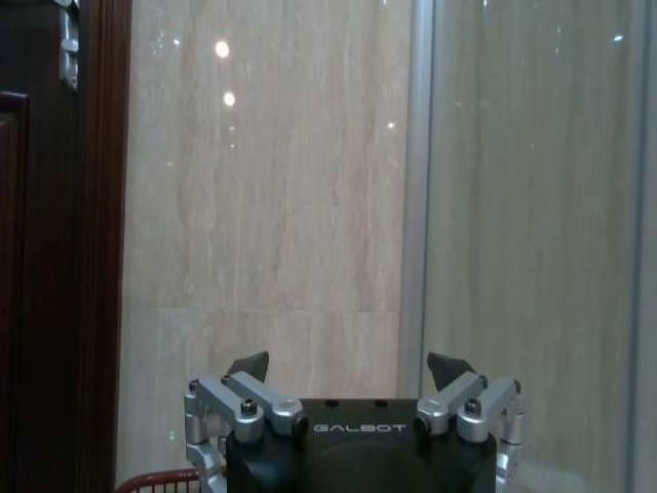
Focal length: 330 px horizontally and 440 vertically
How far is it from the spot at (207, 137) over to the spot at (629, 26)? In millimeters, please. 566
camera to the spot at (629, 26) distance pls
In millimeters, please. 330
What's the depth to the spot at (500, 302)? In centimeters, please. 47
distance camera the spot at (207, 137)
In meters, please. 0.58
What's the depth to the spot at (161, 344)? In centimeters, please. 56
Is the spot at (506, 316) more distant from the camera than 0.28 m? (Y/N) Y
